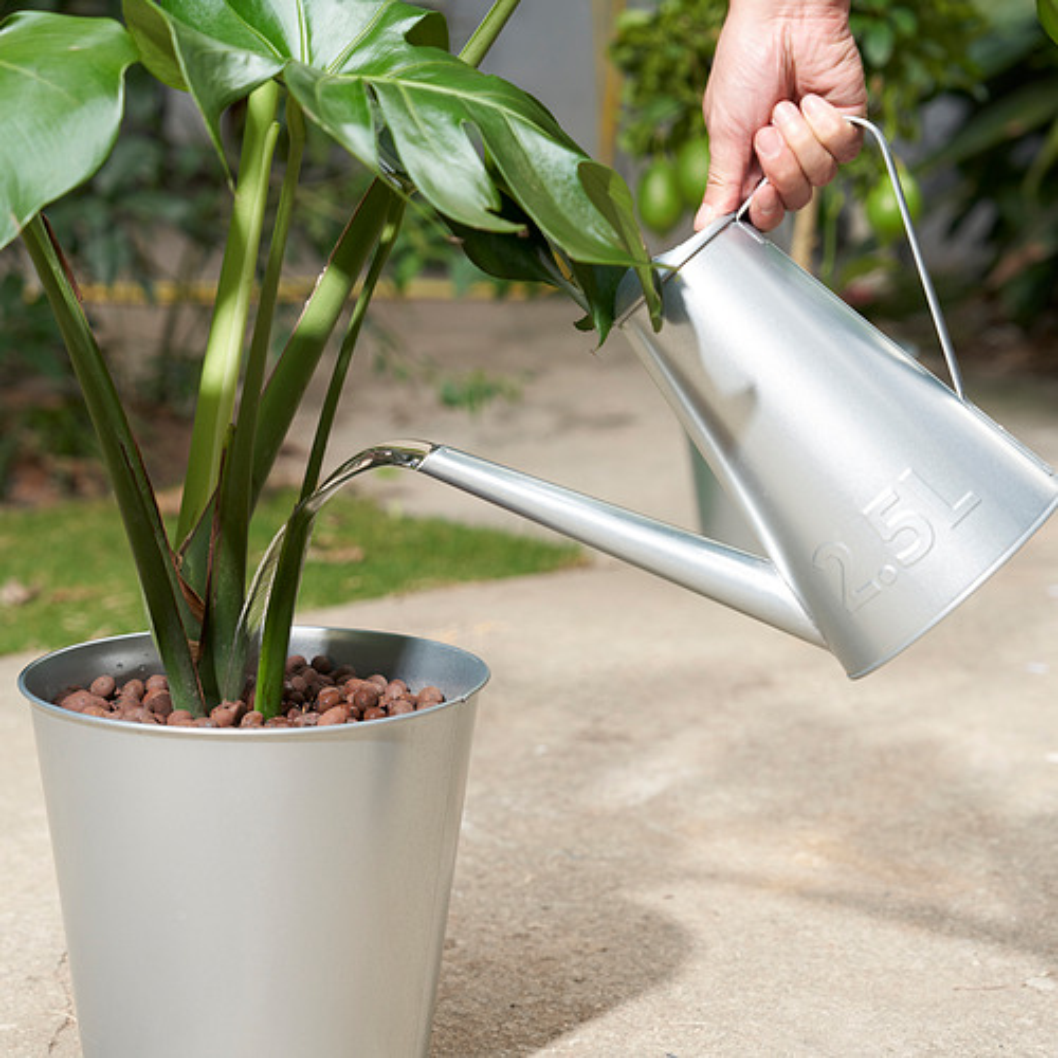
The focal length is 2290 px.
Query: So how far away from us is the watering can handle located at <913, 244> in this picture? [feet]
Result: around 4.4 ft
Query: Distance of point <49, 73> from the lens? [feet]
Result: around 3.7 ft
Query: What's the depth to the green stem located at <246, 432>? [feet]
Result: around 4.3 ft
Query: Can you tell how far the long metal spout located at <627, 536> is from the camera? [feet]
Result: around 4.2 ft
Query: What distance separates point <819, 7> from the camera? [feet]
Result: around 4.7 ft
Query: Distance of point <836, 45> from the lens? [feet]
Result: around 4.7 ft
